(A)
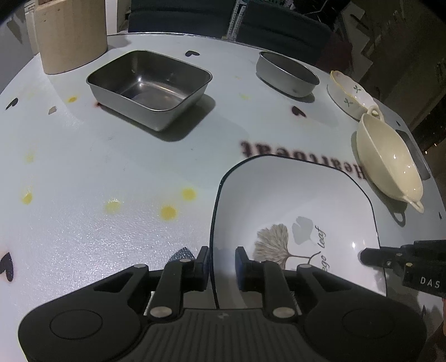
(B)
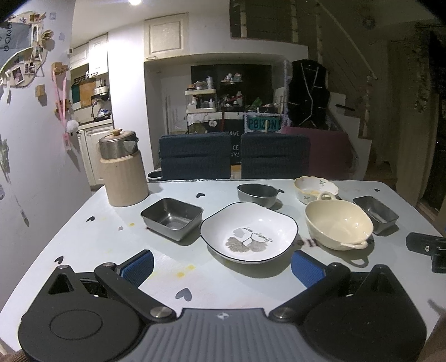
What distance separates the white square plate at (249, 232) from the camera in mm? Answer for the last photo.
485
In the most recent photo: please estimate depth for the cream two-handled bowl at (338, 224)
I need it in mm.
490
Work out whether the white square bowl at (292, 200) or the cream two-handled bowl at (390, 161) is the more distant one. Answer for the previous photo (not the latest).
cream two-handled bowl
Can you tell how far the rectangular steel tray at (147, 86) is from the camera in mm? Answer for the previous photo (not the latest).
252
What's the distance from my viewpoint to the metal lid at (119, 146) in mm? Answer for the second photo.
536
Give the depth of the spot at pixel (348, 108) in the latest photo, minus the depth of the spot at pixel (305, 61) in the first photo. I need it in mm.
1102
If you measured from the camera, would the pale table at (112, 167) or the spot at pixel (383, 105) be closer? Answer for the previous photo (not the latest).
pale table at (112, 167)
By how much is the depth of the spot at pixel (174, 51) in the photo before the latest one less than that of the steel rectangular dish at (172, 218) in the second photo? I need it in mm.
233
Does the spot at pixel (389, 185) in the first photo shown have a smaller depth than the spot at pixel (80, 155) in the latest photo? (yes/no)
yes
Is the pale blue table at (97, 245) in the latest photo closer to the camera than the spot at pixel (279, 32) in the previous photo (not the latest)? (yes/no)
yes
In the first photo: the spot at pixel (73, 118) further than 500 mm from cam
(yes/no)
no
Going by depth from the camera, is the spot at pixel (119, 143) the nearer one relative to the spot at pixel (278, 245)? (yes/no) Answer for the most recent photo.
no
